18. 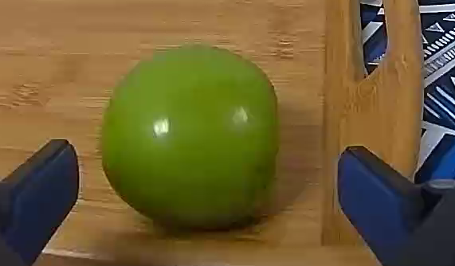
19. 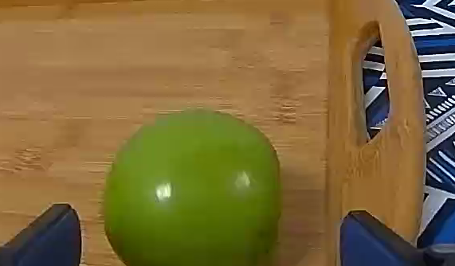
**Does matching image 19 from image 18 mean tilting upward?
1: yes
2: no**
1: yes

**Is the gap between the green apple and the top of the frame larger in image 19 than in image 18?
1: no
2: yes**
2: yes

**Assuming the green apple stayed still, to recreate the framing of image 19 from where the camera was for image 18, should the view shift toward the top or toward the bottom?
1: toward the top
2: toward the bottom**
1: toward the top

